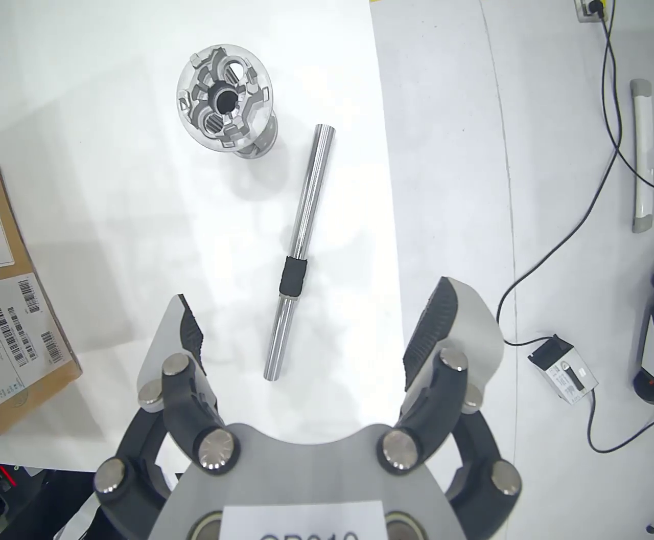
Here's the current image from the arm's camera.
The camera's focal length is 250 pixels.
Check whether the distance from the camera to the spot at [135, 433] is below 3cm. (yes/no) No
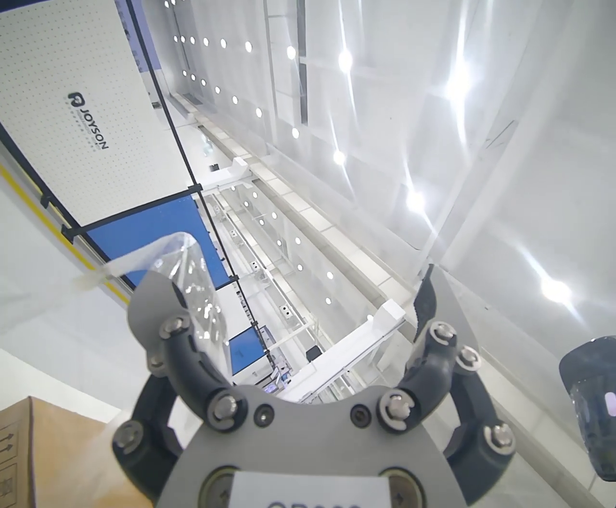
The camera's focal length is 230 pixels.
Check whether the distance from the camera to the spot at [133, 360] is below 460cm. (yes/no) Yes
